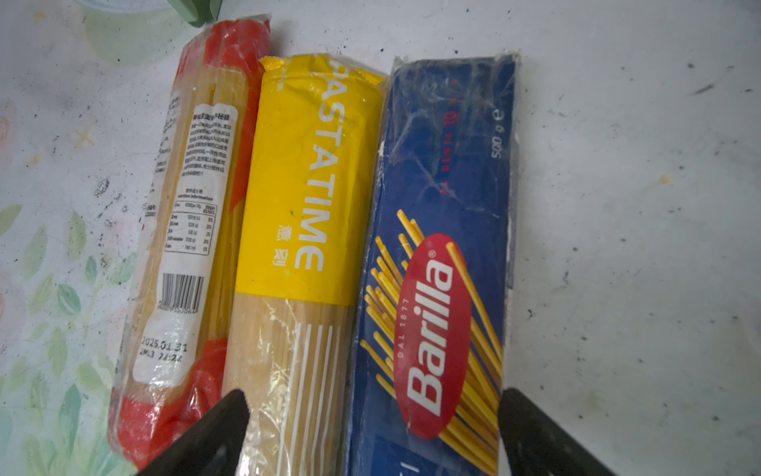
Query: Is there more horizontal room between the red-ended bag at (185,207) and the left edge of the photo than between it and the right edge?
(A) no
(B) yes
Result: A
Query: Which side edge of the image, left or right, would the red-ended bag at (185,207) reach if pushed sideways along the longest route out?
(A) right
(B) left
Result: A
